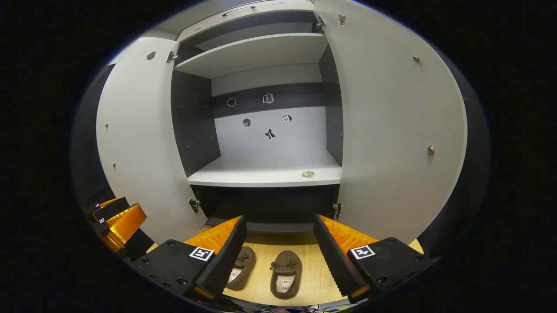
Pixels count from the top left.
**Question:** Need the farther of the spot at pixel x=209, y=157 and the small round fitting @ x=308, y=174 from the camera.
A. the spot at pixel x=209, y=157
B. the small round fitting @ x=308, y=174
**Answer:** A. the spot at pixel x=209, y=157

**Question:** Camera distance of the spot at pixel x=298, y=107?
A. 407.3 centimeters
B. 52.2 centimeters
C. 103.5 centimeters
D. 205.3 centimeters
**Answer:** B. 52.2 centimeters

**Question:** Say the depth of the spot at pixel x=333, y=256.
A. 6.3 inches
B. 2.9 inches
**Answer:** B. 2.9 inches

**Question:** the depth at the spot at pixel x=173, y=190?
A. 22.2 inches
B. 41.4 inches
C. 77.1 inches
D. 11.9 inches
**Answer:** D. 11.9 inches

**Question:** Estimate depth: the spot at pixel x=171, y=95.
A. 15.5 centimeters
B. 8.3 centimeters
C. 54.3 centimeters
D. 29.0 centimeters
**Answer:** D. 29.0 centimeters

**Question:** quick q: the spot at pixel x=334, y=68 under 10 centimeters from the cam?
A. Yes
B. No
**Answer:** B. No

